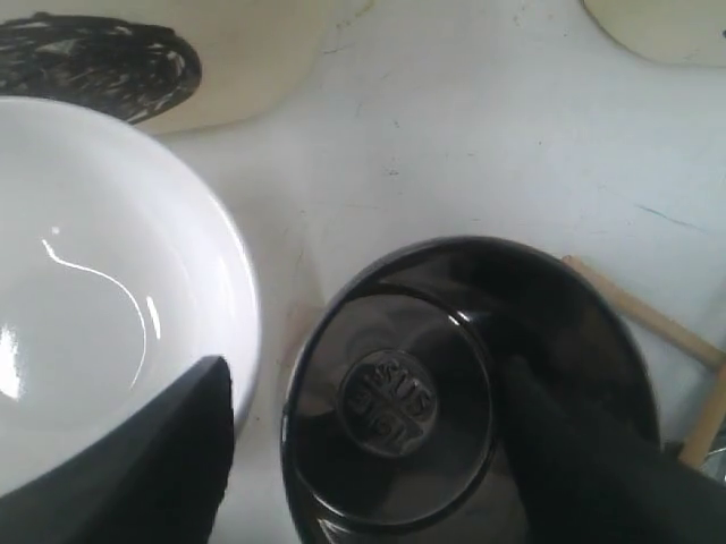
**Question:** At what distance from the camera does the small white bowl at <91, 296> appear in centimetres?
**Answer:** 18.3

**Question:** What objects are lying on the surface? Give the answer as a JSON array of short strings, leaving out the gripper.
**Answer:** ["white bowl", "black bowl", "wooden sticks", "cream object with a dark scribbled patch", "cream object at the top right edge"]

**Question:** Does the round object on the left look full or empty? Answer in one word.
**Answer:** Empty

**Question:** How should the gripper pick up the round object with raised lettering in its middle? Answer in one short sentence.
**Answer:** Grip it gently by the rim and keep it level while lifting.

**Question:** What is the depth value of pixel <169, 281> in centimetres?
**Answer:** 18.4

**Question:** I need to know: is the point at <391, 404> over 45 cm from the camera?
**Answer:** nope

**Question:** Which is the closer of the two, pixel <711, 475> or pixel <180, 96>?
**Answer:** pixel <180, 96>

